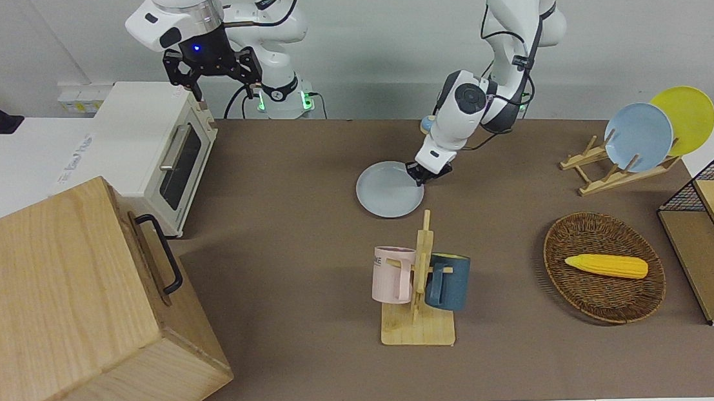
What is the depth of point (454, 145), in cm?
88.2
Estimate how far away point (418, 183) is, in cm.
108.5
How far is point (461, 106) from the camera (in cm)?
79.5
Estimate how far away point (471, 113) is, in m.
0.798
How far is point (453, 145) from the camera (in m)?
0.881
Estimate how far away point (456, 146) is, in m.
0.887
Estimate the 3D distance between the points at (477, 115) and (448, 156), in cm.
12.9
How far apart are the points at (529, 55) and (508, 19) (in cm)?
9.0
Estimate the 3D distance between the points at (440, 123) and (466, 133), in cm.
5.9
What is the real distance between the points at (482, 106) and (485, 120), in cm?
10.0
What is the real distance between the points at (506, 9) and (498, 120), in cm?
22.9
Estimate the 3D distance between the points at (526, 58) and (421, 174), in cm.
37.4
